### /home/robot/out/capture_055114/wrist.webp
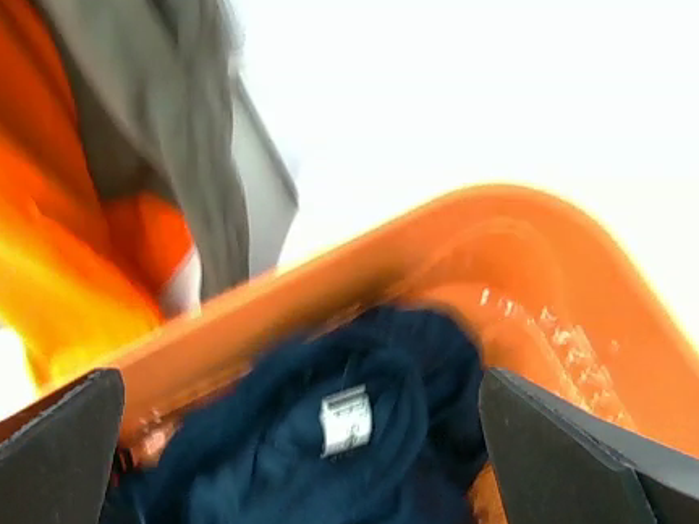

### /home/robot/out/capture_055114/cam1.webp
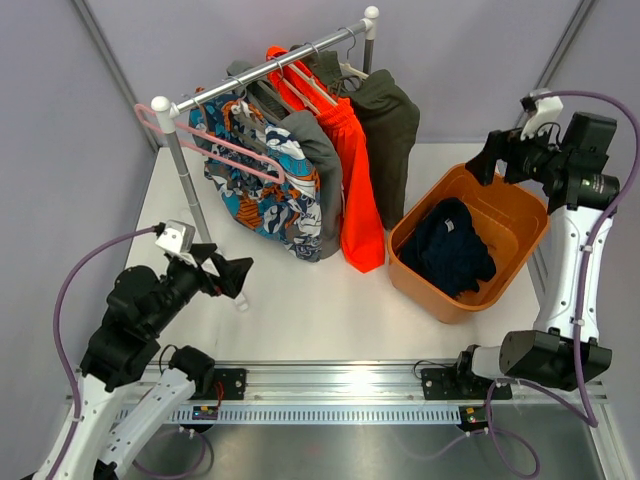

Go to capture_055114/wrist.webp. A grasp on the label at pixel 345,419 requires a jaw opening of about 0.029 meters.
